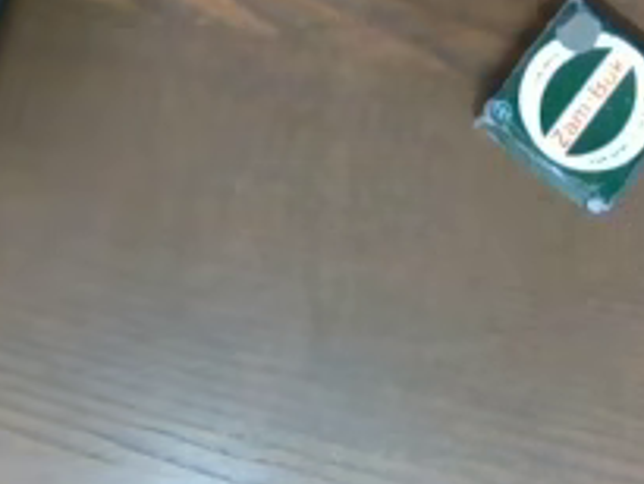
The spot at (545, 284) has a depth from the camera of 41.6 centimetres.
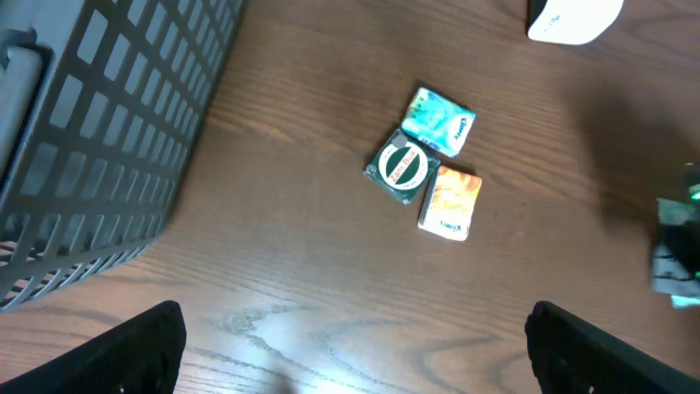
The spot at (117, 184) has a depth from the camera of 24.7 centimetres.
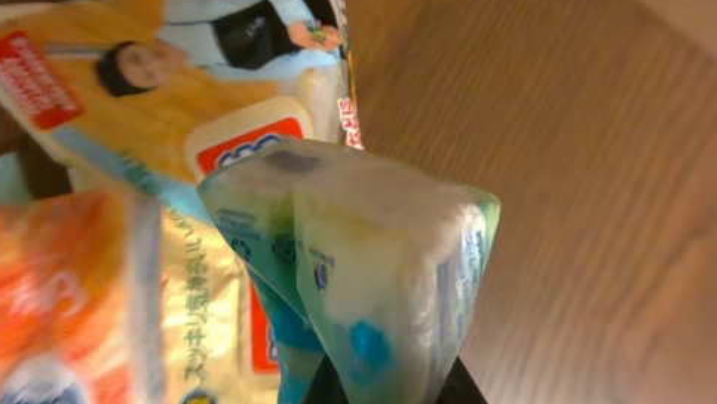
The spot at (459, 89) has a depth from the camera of 22.4 centimetres.
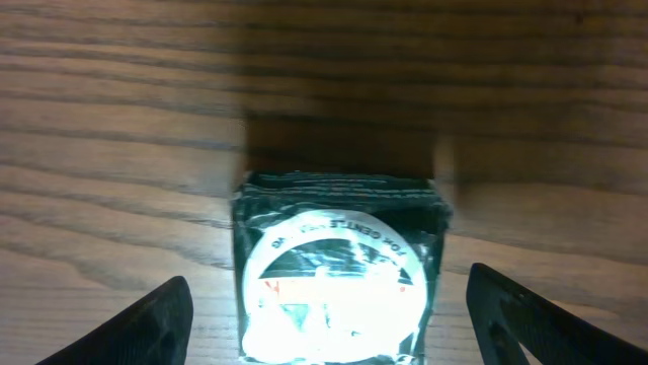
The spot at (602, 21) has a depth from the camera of 9.7 centimetres.
